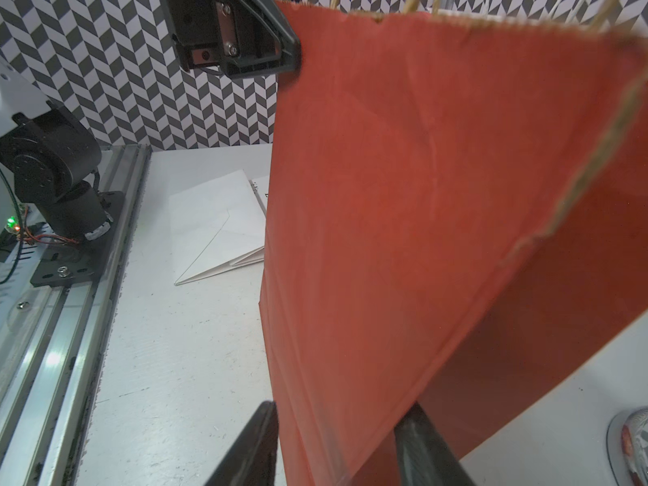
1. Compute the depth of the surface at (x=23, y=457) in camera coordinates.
About 20.6 cm
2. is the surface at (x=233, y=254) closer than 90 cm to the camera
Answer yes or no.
Yes
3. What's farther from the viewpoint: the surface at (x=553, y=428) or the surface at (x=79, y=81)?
The surface at (x=79, y=81)
